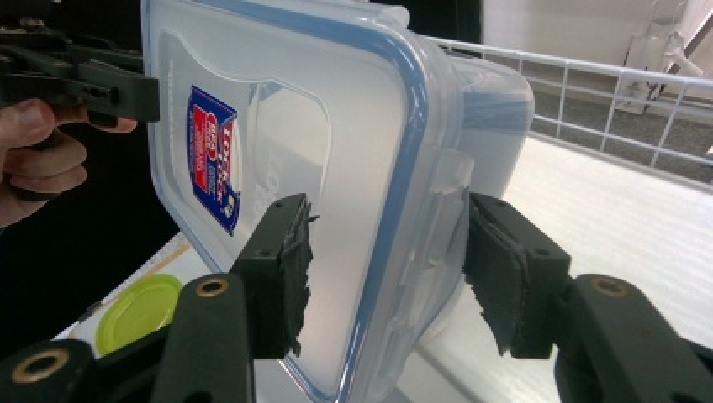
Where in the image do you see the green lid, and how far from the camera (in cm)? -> (143, 323), 41.5 centimeters
